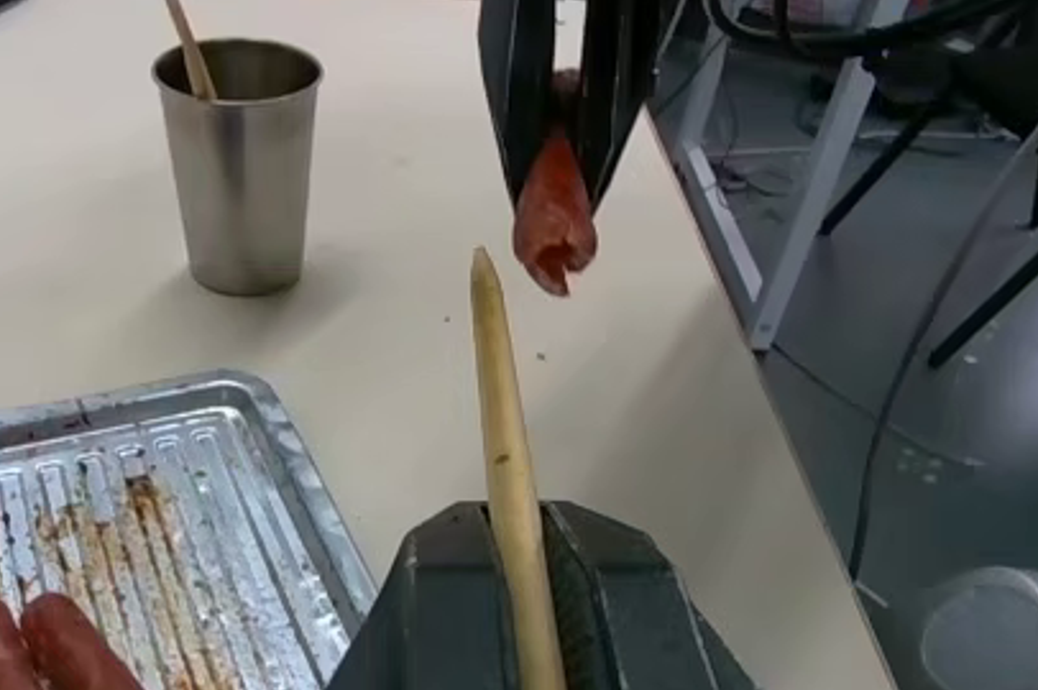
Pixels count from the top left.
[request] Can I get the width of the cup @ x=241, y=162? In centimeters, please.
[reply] 5.0
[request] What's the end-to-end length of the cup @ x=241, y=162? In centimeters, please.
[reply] 9.8
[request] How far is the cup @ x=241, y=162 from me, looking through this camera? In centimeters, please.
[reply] 37.4
